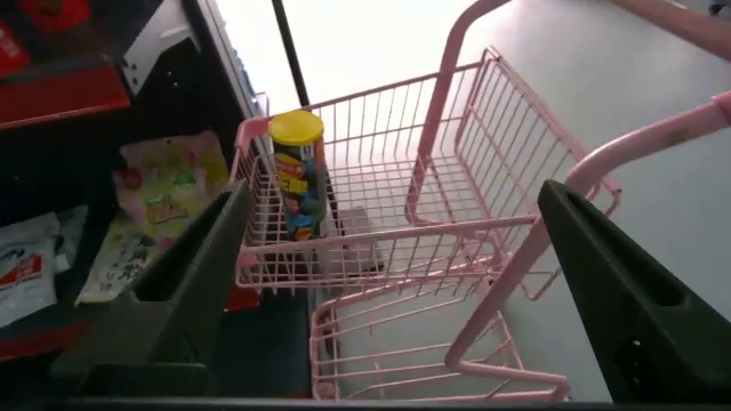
Along the optical axis, pixel (83,235) is offset behind pixel (79,66) by 441 millimetres.
Along the optical axis, pixel (61,106) is offset behind pixel (114,384) by 328 millimetres.
Along the optical axis, pixel (214,145) is offset behind pixel (102,74) by 311 millimetres.
The camera is separated from pixel (67,152) by 768 millimetres.
The distance of pixel (79,66) from pixel (61,106) is about 48 millimetres.
In the real scene, pixel (67,152) and pixel (102,74) are separated by 510 millimetres, point to point.
